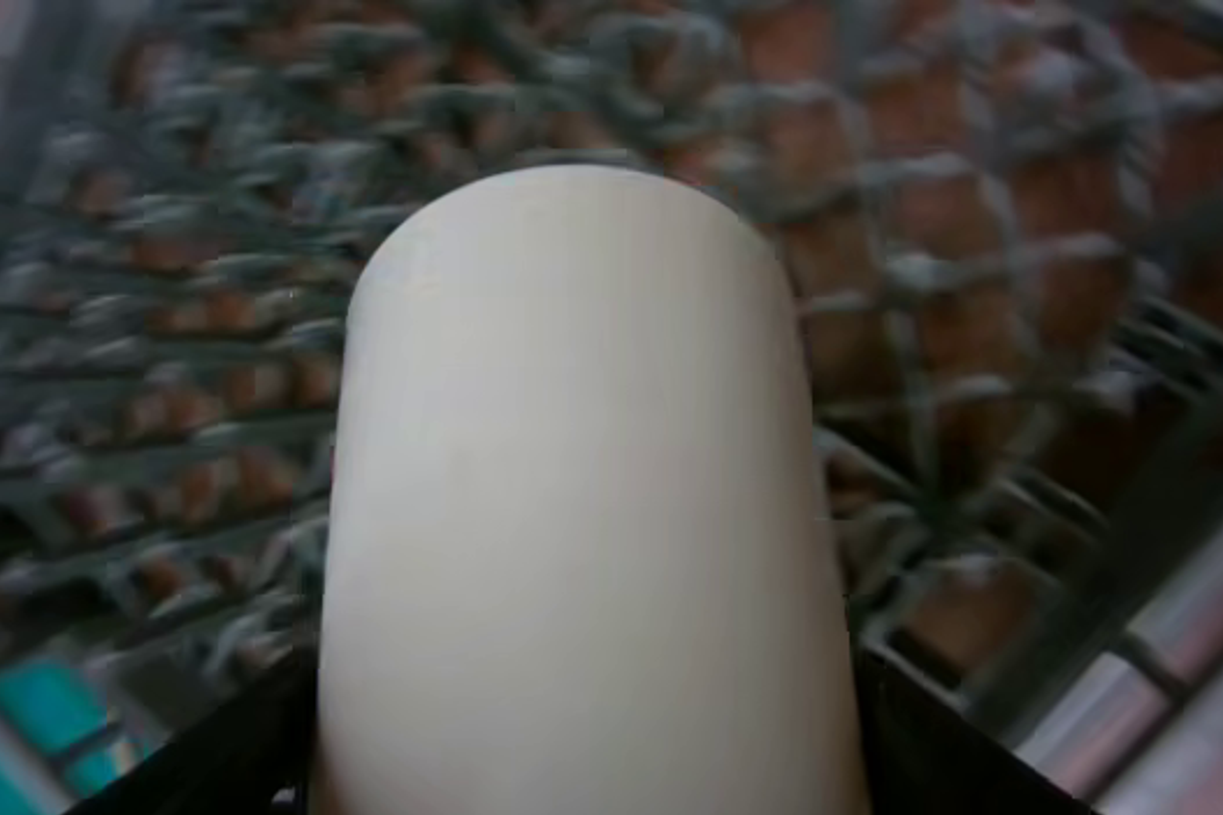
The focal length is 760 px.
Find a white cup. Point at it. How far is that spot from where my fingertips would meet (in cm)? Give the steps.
Where the fingertips would meet: at (581, 691), depth ~ 9.5 cm
White cup: at (579, 511), depth ~ 7.5 cm
Ahead = object depth - fingertip depth = 7.5 - 9.5 = -2.0 cm
Right of the fingertips ~ 0.0 cm
Down from the fingertips ~ -2.5 cm
Total distance = sqrt(ahead**2 + right**2 + down**2) = sqrt((-2.0)**2 + 0.0**2 + (-2.5)**2) = 3.2 cm
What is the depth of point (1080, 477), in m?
0.250
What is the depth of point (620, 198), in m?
0.092
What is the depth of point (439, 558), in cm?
7.6
